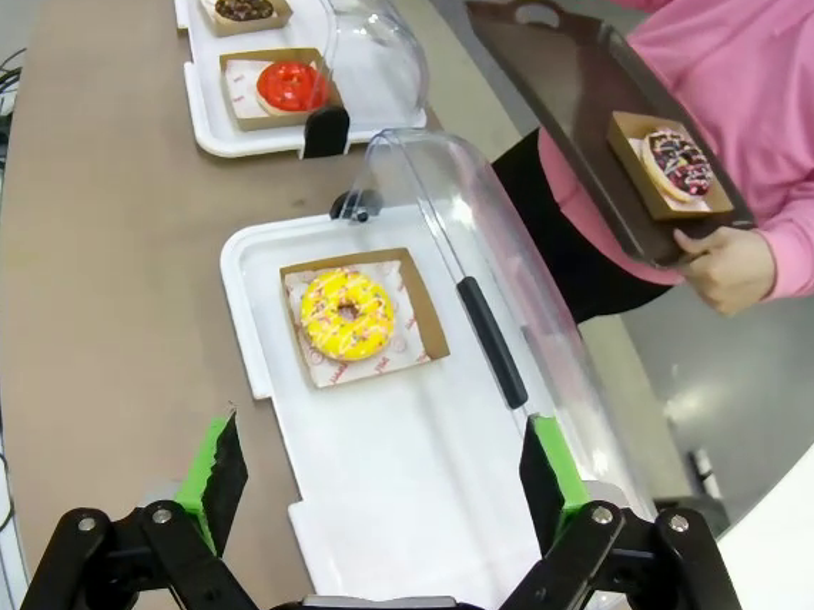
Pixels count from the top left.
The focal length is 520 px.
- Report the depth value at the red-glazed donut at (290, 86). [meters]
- 0.631 meters
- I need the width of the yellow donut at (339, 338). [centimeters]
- 9.0 centimeters
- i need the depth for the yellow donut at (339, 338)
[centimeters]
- 48.3 centimeters
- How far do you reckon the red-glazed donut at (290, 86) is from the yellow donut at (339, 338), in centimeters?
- 35.2 centimeters
